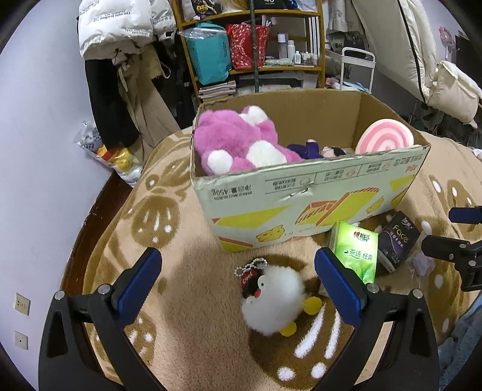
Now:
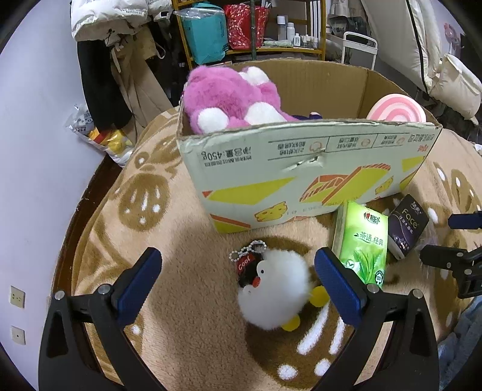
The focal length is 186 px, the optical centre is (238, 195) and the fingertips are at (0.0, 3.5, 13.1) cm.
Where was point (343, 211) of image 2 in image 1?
[336, 231]
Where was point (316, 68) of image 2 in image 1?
[312, 96]
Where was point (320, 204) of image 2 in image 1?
[314, 225]
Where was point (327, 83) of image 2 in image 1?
[322, 109]
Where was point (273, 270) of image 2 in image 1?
[271, 283]
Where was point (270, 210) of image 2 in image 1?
[270, 232]
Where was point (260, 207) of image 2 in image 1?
[260, 230]
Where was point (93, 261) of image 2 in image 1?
[107, 274]
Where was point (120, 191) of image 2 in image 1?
[133, 211]
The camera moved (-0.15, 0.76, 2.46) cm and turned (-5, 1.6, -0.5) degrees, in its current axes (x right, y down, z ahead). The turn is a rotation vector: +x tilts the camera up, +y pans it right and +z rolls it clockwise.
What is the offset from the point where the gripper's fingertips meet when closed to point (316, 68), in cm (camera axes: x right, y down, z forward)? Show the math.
In image 1: (312, 96)
Lens distortion: too large to triangulate
Depth by eye ≈ 17.6 cm
Right of the camera ≈ 9.7 cm
Down from the camera ≈ -15.8 cm
Offset = (right, down, depth) − fingertips = (9.7, -15.8, 17.6) − (0.0, 3.5, 13.1) = (9.7, -19.3, 4.5) cm
Between the fingers? no
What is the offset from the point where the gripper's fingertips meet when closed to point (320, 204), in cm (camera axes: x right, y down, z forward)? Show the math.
In image 1: (314, 225)
Lens distortion: small
Without the rotation = (314, 225) rotated by (5, -1.6, 0.5) degrees = (307, 209)
Parallax in x = 307 − 320 = -13 px
Pixels from centre = 307 − 238 = 69 px
Depth = (focal length × move right − pixels from centre × move ahead) / parallax = (186 × (-0.15) − 69 × 2.46) / (-13) = (-27.9 − 169.74) / (-13) = -197.64 / (-13) = 15.2 cm
Right of the camera ≈ 7.2 cm
Down from the camera ≈ 0.7 cm
Offset = (right, down, depth) − fingertips = (7.2, 0.7, 15.2) − (0.0, 3.5, 13.1) = (7.2, -2.8, 2.1) cm
Between the fingers? no
